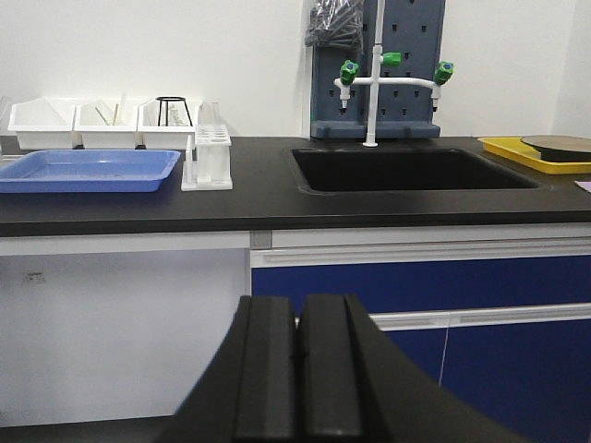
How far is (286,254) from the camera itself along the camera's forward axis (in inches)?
32.00

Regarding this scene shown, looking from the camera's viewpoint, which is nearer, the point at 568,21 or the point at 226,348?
the point at 226,348

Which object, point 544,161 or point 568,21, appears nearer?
point 544,161

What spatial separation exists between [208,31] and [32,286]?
2.795 ft

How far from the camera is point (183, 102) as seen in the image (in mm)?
1313

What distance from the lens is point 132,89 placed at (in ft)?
4.57

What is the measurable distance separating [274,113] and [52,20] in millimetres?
685

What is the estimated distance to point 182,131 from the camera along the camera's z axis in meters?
1.22

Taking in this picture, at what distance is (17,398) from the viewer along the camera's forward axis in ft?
4.10

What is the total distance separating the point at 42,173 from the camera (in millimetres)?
1001

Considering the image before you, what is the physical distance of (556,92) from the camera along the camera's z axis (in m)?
1.54

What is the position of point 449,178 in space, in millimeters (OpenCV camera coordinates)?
(463, -88, 1352)

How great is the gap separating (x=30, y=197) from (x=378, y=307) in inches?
26.62

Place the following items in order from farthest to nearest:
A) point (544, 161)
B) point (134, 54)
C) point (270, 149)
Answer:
point (134, 54), point (270, 149), point (544, 161)

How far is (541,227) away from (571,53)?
0.94 m

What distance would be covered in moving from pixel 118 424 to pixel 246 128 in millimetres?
939

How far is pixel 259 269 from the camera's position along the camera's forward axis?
818 millimetres

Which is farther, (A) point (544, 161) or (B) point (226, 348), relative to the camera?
(A) point (544, 161)

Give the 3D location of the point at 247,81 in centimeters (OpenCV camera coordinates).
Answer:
(-14.3, -39.5, 142.1)

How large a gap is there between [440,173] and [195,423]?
1361 mm

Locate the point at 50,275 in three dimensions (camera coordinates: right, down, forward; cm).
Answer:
(-60.7, 16.9, 115.1)

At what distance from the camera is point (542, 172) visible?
1.10 m

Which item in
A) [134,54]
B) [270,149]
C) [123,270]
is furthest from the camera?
[134,54]
